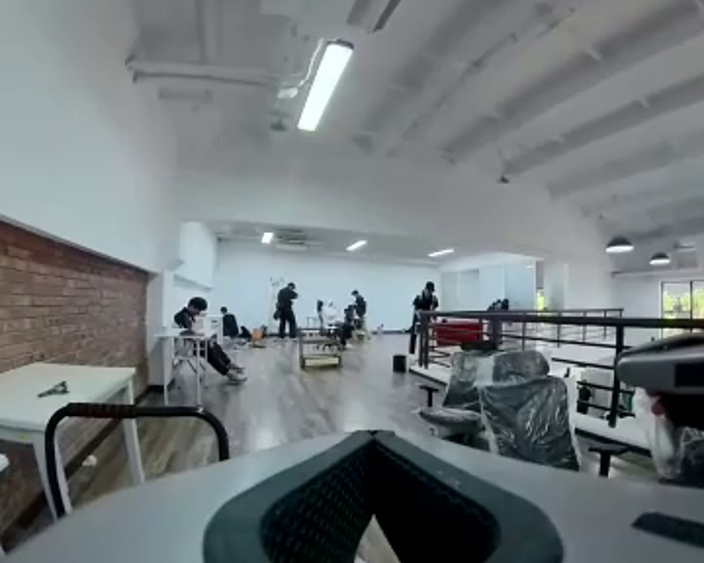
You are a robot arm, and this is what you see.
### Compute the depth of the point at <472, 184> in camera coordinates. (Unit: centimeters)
477.7 centimeters.

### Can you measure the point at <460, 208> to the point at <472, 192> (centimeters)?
43.0 centimeters.

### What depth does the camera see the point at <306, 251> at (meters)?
5.992 meters.

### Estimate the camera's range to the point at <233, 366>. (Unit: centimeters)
387.8 centimeters.

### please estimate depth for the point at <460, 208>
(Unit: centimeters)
464.1 centimeters.

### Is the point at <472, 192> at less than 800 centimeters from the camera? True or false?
True.

